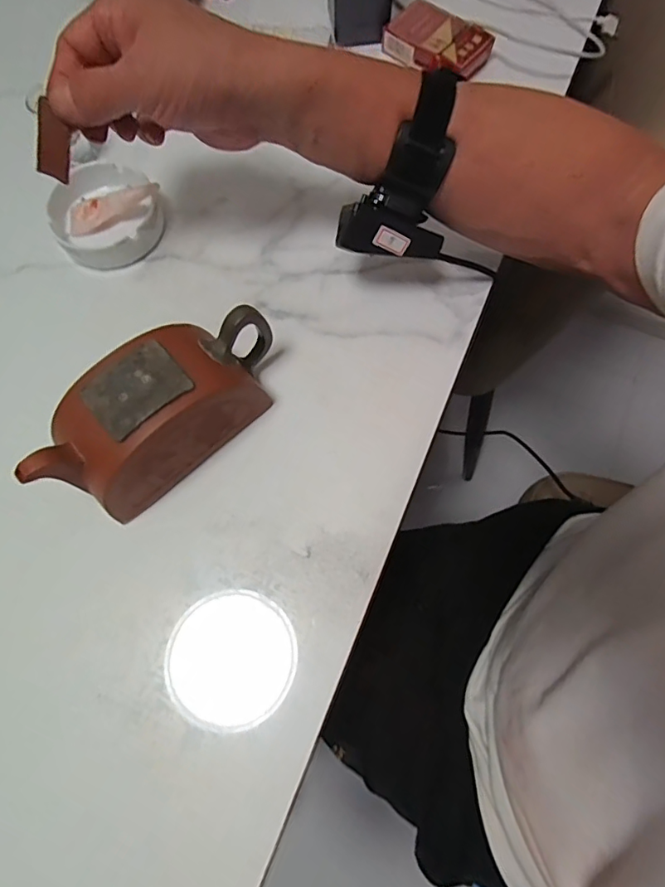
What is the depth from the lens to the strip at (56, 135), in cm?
30.4
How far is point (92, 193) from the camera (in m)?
0.40
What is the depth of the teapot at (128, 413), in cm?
33.3
